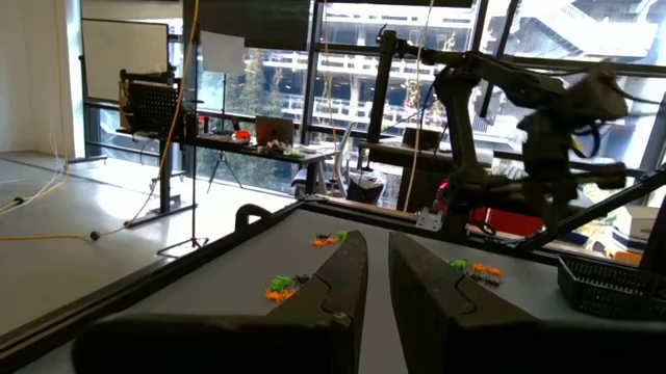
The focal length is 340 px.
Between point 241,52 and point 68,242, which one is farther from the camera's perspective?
point 241,52

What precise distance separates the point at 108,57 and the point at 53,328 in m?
3.940

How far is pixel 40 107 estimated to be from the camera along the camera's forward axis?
355.9 centimetres

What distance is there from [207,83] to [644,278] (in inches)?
142.69

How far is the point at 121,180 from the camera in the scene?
346.7 centimetres

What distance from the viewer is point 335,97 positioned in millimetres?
3366

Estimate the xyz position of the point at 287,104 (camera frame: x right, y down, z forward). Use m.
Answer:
(-0.493, -0.881, 3.448)

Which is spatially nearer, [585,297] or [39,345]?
[39,345]

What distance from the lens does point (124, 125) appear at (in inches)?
90.37

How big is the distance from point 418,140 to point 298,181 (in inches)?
60.84

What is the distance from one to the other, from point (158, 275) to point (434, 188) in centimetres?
89.4

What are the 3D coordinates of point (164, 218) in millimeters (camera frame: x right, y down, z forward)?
(-1381, 228, 2711)

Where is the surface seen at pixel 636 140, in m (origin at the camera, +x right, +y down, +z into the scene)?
(2.543, -0.422, 2.825)

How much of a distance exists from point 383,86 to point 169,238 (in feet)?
6.394

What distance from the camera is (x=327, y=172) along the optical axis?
2726 mm

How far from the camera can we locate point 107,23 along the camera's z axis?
129.67 inches

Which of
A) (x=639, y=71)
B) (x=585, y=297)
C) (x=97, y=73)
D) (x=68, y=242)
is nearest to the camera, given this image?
(x=585, y=297)

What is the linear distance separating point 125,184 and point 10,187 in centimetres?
85.5

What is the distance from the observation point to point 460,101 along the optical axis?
76.2cm

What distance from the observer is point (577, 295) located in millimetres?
474

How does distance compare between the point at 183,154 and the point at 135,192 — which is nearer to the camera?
the point at 183,154

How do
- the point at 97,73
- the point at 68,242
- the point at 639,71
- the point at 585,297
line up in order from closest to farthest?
the point at 585,297
the point at 68,242
the point at 639,71
the point at 97,73

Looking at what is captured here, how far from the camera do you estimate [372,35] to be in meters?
3.179
